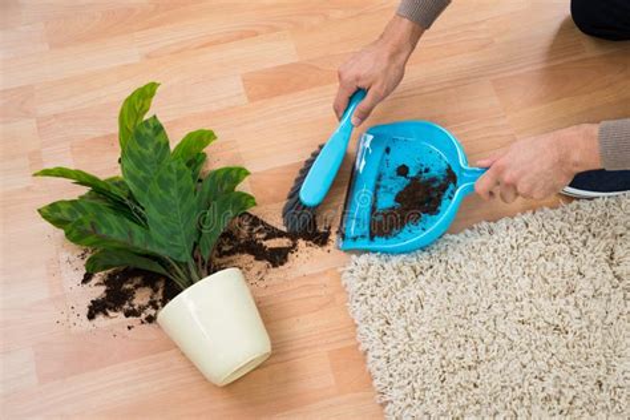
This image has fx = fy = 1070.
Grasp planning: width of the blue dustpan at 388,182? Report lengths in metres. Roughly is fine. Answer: 0.2
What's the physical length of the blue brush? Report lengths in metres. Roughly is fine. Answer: 0.3
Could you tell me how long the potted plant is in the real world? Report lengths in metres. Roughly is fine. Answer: 0.5
